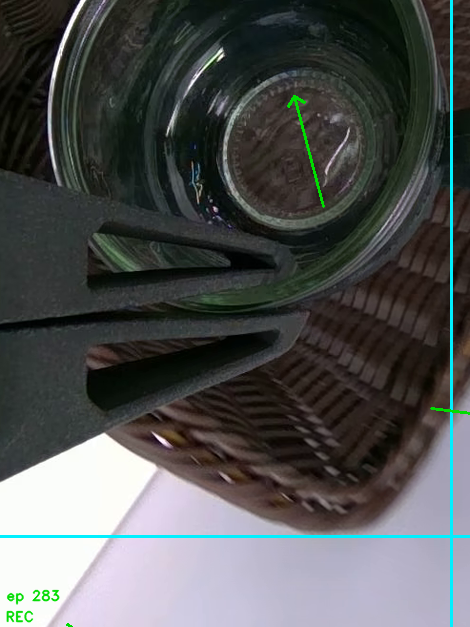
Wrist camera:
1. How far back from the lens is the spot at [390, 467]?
That's 199 millimetres.
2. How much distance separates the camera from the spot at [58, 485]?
That's 257 millimetres.
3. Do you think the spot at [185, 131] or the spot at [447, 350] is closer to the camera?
Looks like the spot at [185, 131].
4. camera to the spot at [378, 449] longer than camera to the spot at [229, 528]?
No.
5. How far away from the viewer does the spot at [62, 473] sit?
Close to 257 millimetres.
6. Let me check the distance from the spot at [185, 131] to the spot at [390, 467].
Just about 128 millimetres.
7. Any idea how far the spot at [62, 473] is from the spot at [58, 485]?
Just about 5 millimetres.
